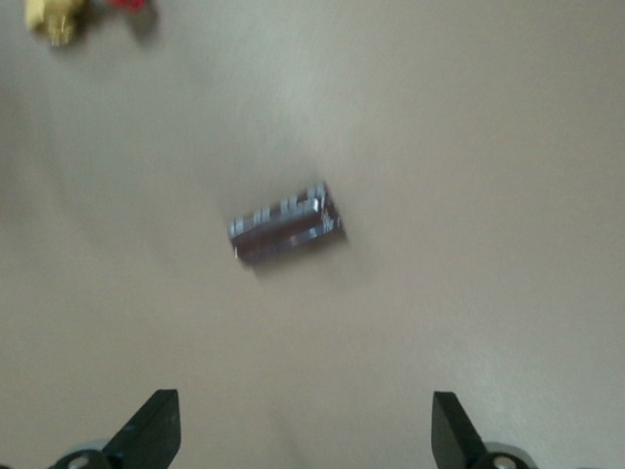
(1) In the picture, do the jaws of the gripper sit to the left or to the right of the red valve?
Solution: right
(2) quick one: in the image, would the brown electrolytic capacitor go down or up to get to the red valve?
Solution: up
(3) If the red valve stays put, which way does the brown electrolytic capacitor go to reach it, right or left?
Solution: left
